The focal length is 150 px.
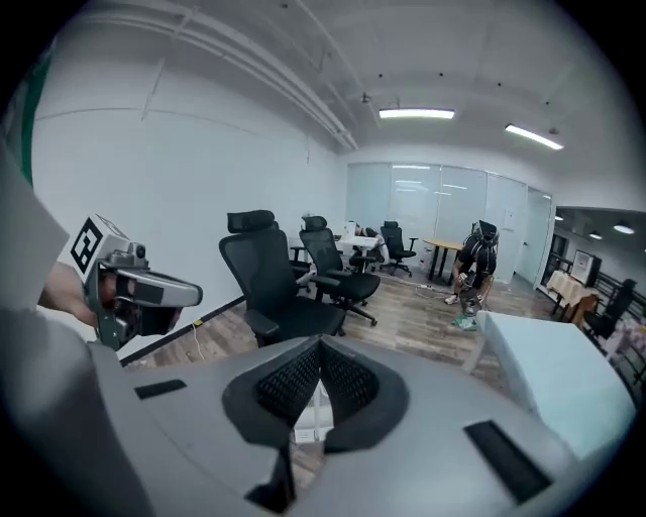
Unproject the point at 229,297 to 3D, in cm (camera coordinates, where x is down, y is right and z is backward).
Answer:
(43.4, -110.8, -163.7)

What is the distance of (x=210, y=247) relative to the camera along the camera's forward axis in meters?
1.356

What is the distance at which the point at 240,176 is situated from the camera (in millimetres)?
1483

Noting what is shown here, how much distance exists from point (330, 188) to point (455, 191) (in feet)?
8.960

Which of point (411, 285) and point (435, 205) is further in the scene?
point (435, 205)

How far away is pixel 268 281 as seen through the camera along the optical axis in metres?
1.002

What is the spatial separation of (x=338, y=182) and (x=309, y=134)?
1343mm

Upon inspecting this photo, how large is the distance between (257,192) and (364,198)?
8.421 feet

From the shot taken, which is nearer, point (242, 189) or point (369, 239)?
point (242, 189)

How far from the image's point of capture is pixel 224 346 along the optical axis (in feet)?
3.694

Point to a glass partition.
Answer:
(435, 208)

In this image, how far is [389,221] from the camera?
3.125 metres

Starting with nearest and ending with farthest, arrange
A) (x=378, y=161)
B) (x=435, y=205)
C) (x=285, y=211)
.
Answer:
1. (x=285, y=211)
2. (x=435, y=205)
3. (x=378, y=161)

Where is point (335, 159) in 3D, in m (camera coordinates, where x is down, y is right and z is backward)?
(-2.462, 0.323, -3.259)

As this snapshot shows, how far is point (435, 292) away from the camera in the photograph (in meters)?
2.091

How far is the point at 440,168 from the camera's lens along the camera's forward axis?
8.088ft

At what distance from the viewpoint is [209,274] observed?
1.387 metres

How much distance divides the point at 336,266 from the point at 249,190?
1.361 m
